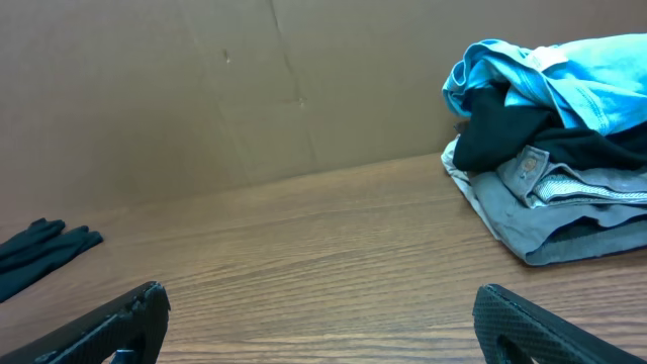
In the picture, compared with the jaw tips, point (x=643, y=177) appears higher.
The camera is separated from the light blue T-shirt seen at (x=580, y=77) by 33.2 centimeters.
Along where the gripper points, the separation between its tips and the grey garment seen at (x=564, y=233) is 18.4 centimeters.
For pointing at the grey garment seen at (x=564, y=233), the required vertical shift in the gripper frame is down.
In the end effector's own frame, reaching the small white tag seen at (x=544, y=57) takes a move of 23.4 centimeters right, 4.7 centimeters up and 29.5 centimeters forward.
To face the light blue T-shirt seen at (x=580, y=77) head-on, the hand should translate 26.4 centimeters right and 2.9 centimeters up.
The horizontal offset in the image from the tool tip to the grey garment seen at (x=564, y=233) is 22.5 centimeters right.
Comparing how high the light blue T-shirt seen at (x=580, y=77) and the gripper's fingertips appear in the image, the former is higher.
